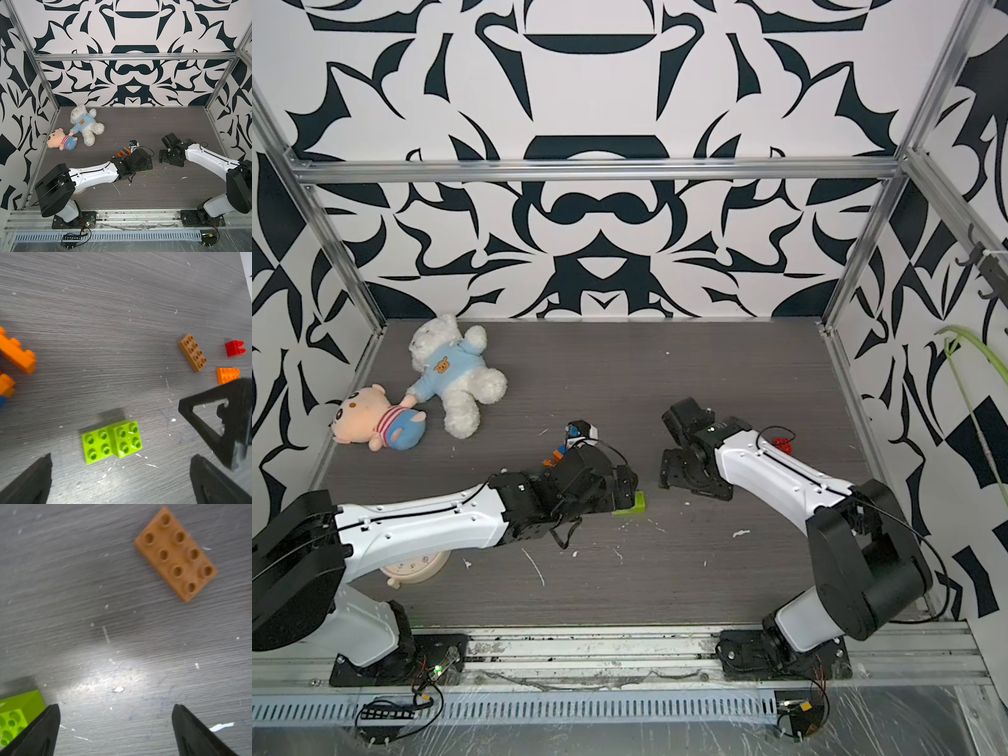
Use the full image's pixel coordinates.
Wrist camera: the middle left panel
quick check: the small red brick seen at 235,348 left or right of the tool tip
Right
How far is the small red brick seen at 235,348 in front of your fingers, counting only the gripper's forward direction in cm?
Approximately 26.6 cm
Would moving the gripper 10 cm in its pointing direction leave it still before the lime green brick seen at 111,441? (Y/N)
N
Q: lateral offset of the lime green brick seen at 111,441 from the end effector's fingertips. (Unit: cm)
Left: 0.7 cm
